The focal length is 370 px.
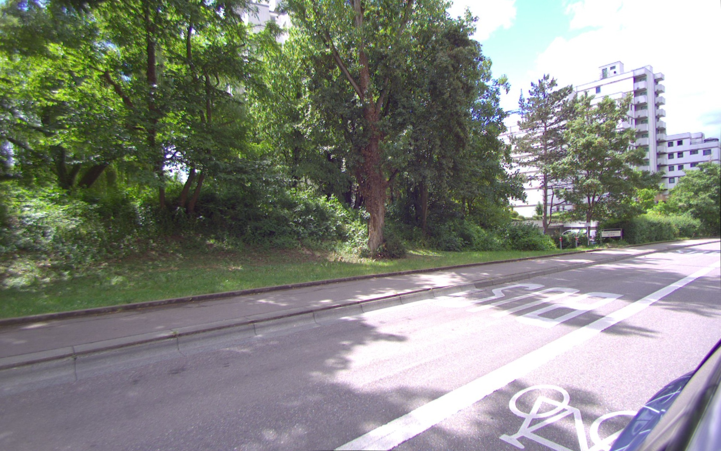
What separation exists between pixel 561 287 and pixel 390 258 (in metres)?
5.71

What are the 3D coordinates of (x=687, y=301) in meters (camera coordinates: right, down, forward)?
(6.33, 1.48, 7.10)

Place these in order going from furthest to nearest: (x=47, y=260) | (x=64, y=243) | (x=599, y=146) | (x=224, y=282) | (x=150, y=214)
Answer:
(x=599, y=146)
(x=150, y=214)
(x=64, y=243)
(x=47, y=260)
(x=224, y=282)

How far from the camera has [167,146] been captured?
1117cm

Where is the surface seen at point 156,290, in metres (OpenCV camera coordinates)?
(-3.71, 1.24, 6.94)

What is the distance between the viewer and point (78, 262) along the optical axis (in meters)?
9.39

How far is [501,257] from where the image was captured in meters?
13.5

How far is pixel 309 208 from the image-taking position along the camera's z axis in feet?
51.3

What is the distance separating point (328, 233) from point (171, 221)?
221 inches

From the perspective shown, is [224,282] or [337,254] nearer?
[224,282]

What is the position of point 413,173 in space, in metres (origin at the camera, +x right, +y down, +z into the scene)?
(2.11, -1.66, 13.61)

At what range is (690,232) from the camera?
34.5 metres

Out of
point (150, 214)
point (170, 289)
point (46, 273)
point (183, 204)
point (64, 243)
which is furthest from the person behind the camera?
point (183, 204)

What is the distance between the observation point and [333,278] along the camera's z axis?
8538 mm

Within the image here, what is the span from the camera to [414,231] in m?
19.1

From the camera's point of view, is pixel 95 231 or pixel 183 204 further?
pixel 183 204

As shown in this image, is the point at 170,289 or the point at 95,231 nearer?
the point at 170,289

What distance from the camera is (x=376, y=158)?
43.7 feet

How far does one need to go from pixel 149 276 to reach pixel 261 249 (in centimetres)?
405

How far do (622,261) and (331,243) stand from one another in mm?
11418

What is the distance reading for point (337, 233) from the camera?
1479 centimetres

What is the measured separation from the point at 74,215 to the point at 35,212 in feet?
3.26

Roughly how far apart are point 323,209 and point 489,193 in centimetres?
1241
